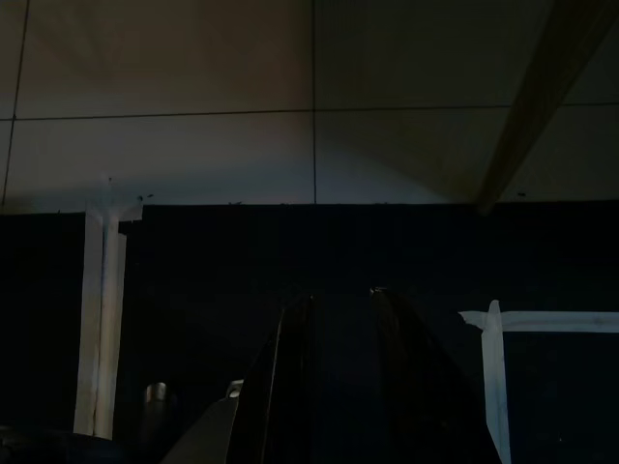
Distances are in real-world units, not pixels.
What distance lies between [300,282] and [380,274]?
0.368ft

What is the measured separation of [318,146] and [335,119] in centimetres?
5.0

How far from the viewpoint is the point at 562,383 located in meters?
0.503

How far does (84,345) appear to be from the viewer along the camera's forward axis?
548 millimetres

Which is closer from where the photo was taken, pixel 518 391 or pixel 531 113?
pixel 531 113

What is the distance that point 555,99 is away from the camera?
313mm

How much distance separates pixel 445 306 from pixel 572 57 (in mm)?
342

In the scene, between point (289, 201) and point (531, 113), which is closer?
point (531, 113)

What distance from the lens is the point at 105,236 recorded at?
1.885 ft

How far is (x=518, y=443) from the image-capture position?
0.493 meters

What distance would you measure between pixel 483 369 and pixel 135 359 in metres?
0.469

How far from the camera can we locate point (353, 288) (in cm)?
54.2

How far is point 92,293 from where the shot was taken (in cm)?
56.1

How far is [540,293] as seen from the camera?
0.525 m

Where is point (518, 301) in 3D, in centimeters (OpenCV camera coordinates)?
(28.1, 9.9, 52.4)

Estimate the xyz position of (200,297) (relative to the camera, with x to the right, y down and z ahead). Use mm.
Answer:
(-154, 98, 552)

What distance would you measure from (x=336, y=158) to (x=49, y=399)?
52.5cm

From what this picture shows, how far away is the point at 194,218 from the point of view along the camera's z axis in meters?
0.574

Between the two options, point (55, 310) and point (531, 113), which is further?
point (55, 310)

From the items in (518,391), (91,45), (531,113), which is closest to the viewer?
(531,113)

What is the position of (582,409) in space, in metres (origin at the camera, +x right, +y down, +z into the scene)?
(0.347, 0.232, 0.498)

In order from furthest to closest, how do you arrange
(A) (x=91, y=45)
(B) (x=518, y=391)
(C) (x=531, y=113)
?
1. (A) (x=91, y=45)
2. (B) (x=518, y=391)
3. (C) (x=531, y=113)

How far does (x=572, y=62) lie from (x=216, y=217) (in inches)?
17.73
